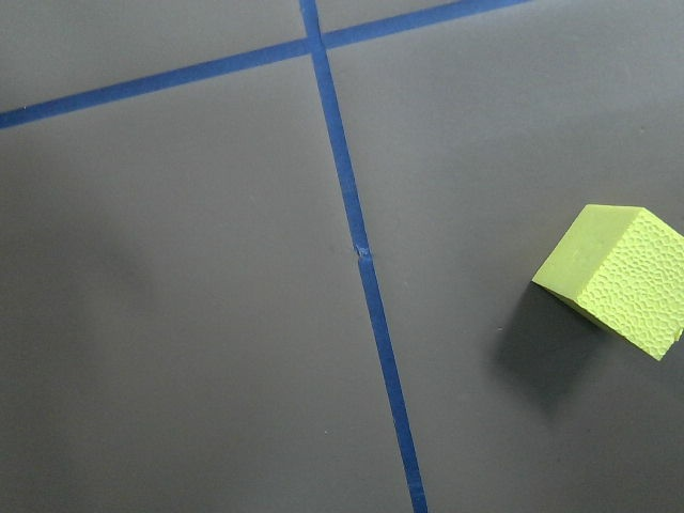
what depth is the surface at x=547, y=323 at
(a) 0.326 metres
(b) 0.159 metres
(c) 0.078 metres
Answer:
a
Find the depth of the surface at x=17, y=220.
(a) 0.093 metres
(b) 0.050 metres
(c) 0.173 metres
(d) 0.322 metres
Answer:
d
Give the depth of the surface at x=263, y=405 relative to the camera.
(a) 0.187 metres
(b) 0.596 metres
(c) 0.334 metres
(d) 1.064 metres
Answer:
c
Tell me the distance from the viewpoint to the surface at x=459, y=285.
(a) 0.924 metres
(b) 0.547 metres
(c) 0.324 metres
(d) 0.192 metres
Answer:
c
So how far away from us is the surface at x=53, y=22 in this picture?
(a) 0.307 metres
(b) 0.507 metres
Answer:
a
Can you tell how far the surface at x=307, y=214 is from the camera?
(a) 0.320 metres
(b) 0.638 metres
Answer:
a
